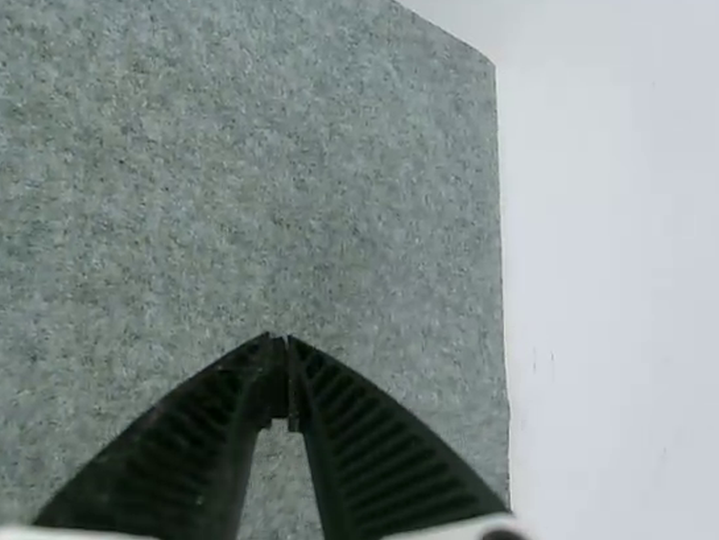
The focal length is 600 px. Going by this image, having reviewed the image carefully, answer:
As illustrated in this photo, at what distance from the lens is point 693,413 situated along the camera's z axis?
31.2 cm

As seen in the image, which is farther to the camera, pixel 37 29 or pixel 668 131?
pixel 668 131

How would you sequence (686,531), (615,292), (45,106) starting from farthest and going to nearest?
(615,292) → (686,531) → (45,106)

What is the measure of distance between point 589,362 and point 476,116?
0.179 m

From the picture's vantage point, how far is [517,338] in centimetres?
39.0

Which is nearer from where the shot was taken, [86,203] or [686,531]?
[86,203]

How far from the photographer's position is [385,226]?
1.164 ft

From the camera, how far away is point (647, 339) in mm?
334

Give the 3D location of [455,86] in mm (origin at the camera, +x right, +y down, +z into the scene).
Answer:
(65, -125, 412)

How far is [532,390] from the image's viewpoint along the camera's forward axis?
37.7 centimetres

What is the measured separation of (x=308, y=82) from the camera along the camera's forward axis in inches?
13.37

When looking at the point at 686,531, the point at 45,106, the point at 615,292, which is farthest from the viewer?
the point at 615,292

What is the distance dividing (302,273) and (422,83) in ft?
0.533

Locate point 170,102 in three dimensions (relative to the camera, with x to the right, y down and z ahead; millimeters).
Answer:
(-92, -82, 289)

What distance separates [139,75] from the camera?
0.924 ft

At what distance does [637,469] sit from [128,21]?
34.4 centimetres

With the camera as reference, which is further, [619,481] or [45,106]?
[619,481]

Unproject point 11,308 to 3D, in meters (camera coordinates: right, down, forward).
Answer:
(-0.141, 0.016, 0.237)

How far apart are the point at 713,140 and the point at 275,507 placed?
0.972ft

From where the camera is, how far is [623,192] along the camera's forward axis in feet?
1.176

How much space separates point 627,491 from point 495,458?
0.242 ft

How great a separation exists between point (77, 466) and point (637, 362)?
28.5 cm

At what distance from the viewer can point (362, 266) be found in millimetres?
339
